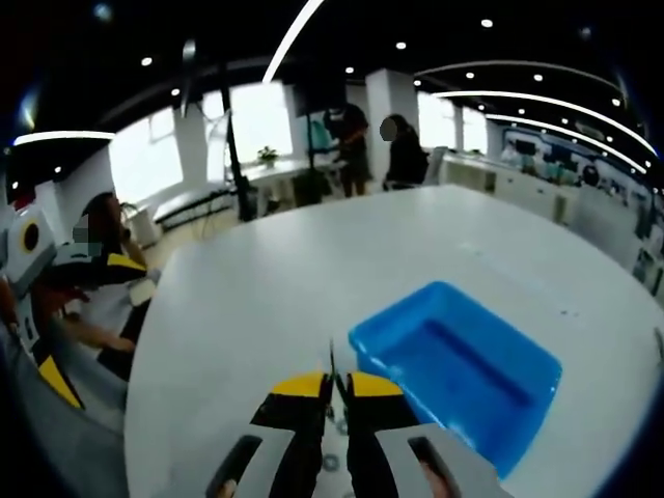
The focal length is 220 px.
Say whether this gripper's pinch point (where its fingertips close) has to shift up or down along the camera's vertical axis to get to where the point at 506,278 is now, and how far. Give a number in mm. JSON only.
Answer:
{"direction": "up", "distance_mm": 37}

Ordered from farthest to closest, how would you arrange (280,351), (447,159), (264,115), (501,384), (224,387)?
(264,115) → (447,159) → (280,351) → (224,387) → (501,384)

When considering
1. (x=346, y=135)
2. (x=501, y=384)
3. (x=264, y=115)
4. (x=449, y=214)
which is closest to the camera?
(x=501, y=384)

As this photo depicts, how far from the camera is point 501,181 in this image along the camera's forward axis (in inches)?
71.70

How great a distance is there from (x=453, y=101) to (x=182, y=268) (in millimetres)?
6283

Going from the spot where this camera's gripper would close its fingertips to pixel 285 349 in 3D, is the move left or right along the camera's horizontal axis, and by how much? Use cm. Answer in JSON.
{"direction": "left", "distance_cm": 5.9}

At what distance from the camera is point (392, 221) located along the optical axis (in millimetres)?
524

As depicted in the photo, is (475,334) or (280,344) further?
(280,344)

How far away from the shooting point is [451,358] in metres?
0.19

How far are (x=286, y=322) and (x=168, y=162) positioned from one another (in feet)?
14.50

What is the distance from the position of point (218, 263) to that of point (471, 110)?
21.729ft

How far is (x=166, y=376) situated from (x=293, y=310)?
0.20m

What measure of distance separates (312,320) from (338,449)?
161 mm

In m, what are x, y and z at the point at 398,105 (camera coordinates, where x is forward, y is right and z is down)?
(2.864, 1.070, -2.654)

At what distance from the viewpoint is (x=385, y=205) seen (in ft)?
2.07

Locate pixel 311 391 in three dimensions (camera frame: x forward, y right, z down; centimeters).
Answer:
(8.0, -1.0, 5.3)

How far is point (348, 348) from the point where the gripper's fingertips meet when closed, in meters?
0.10

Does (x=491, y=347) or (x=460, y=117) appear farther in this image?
(x=460, y=117)

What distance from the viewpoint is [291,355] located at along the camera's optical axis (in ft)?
0.73

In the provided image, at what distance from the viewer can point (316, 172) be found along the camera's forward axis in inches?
72.13

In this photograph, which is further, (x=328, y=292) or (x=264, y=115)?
(x=264, y=115)

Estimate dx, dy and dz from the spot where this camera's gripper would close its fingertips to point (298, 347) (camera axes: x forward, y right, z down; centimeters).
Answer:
(10.5, -4.5, 3.1)

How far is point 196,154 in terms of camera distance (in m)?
3.06

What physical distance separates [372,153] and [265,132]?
2.05 metres

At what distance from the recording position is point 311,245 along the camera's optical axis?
44.3 cm

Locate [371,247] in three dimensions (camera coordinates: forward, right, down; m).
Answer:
(0.415, 0.071, -0.031)

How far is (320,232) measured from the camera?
495 millimetres
